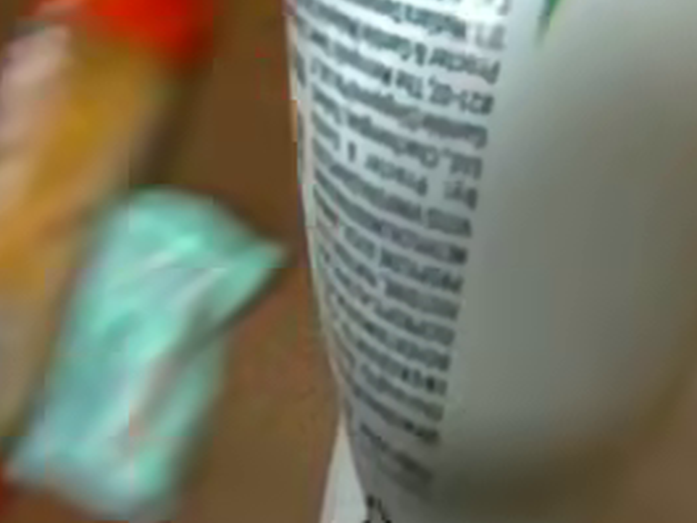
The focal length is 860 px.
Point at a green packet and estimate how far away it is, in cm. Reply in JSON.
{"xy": [182, 266], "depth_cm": 35.4}
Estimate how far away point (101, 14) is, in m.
0.36
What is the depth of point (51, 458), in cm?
36.2
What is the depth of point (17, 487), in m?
0.38
